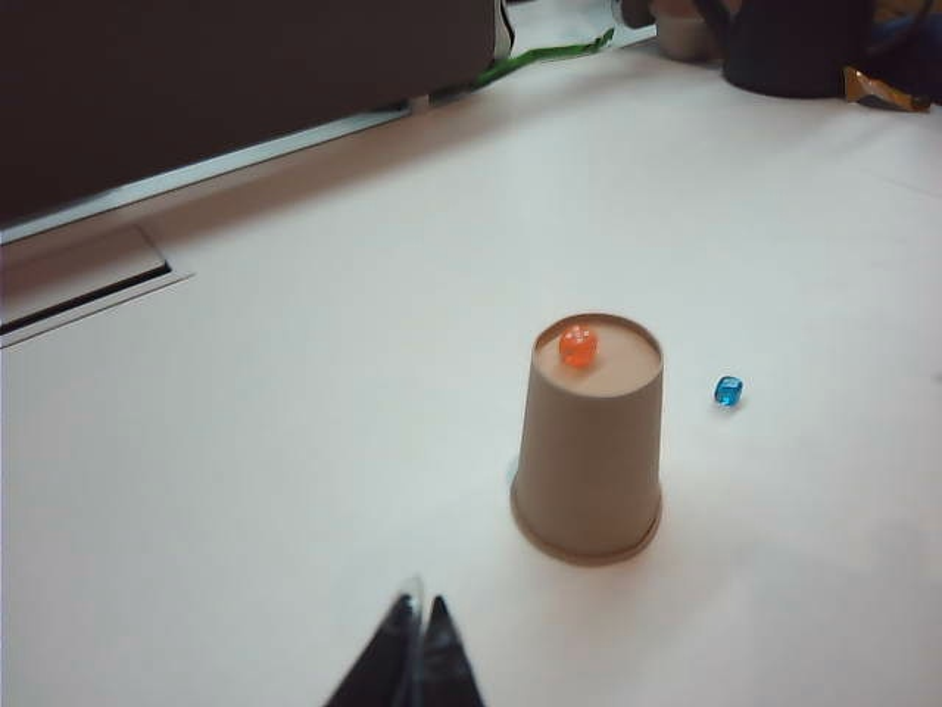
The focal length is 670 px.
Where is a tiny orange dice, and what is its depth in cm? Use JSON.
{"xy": [577, 342], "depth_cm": 26.5}
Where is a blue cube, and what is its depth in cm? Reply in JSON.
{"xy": [727, 394], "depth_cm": 36.8}
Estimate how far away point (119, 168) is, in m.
0.567
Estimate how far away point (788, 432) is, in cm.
35.6
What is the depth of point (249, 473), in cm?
35.3
